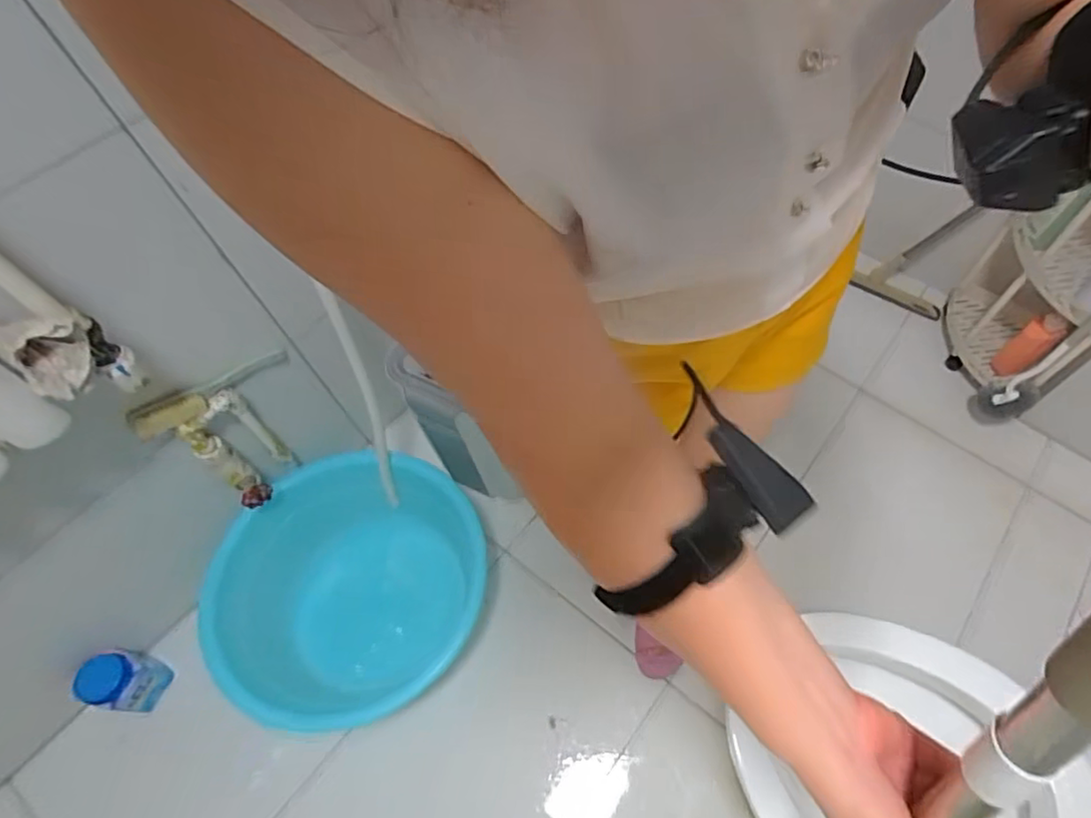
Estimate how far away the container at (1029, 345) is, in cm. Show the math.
Endpoints: (995, 375), (1062, 317)
Physical size ~ 18.2 cm
Size in the image = sqrt((1062 - 995)**2 + (375 - 317)**2) = 89 px
Focal length ~ 610 px
Distance from the camera = focal length * physical size / size in the image = 610 * 18.2 / 89 = 124.7 cm
